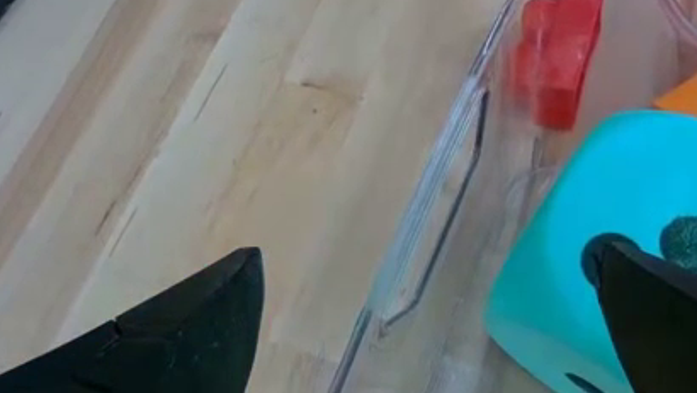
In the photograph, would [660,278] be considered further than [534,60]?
No

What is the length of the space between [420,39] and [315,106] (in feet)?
0.214

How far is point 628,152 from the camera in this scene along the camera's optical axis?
151 millimetres

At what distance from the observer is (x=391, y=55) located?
283 millimetres

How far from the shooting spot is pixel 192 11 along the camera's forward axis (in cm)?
31.8

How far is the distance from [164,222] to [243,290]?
183mm

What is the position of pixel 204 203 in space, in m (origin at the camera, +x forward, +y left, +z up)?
(0.266, 0.066, -0.003)

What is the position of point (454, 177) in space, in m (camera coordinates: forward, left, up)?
(0.250, -0.049, 0.009)

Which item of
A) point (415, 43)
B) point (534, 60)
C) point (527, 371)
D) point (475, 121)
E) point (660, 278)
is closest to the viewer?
point (660, 278)

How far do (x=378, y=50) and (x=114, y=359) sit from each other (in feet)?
0.797

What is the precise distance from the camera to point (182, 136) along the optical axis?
283mm

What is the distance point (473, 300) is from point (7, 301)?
208mm

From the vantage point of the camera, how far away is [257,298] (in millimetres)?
104

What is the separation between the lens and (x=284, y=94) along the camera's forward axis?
28.4cm

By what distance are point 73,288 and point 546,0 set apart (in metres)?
0.253

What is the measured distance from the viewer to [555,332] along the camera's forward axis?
14.1cm

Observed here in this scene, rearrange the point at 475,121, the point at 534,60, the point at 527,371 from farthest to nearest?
the point at 475,121, the point at 534,60, the point at 527,371

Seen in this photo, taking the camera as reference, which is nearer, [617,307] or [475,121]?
[617,307]

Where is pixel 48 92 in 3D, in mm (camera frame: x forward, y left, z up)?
(310, 161, 56)

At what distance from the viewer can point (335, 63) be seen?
0.287m

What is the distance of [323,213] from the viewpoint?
0.253m

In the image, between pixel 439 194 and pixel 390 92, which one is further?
pixel 390 92

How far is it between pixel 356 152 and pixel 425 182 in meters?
0.037
